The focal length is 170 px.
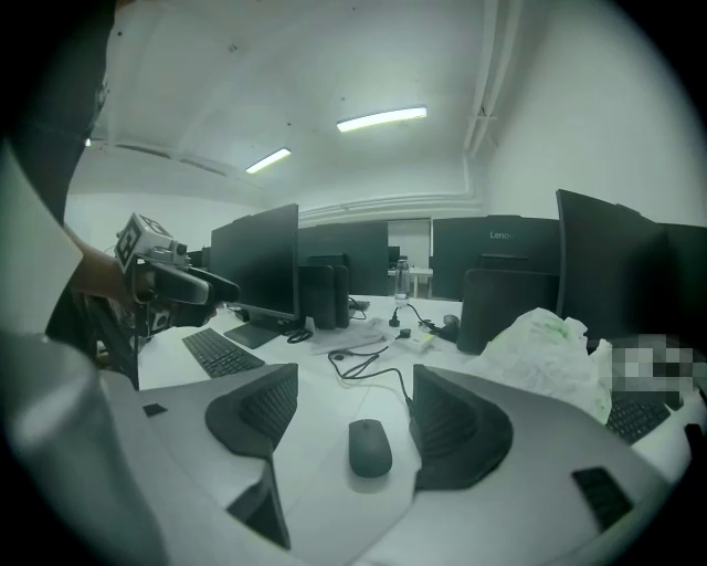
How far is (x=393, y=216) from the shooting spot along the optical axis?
3277mm

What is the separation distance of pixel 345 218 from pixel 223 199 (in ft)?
9.70

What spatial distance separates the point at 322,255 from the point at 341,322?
11.41 inches

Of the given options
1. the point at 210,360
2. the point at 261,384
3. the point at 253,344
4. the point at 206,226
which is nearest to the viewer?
the point at 261,384

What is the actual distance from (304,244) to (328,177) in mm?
3359

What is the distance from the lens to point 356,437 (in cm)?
20.1

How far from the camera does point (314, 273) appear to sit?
1.884 feet

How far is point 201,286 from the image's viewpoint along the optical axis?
13.9 centimetres

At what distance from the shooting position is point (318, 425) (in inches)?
9.59

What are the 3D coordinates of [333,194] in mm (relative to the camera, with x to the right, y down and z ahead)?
(-466, -1974, 3369)

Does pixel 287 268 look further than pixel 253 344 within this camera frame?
No

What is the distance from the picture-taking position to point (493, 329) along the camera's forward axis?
36.4 cm

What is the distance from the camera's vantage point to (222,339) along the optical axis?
484mm

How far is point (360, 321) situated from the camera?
0.71 metres

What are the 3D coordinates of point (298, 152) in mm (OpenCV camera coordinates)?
(-1198, -2855, 2945)

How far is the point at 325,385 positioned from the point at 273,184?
5.11 m

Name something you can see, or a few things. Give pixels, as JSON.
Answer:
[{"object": "mouse", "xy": [369, 449]}]

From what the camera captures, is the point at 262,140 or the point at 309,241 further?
the point at 262,140
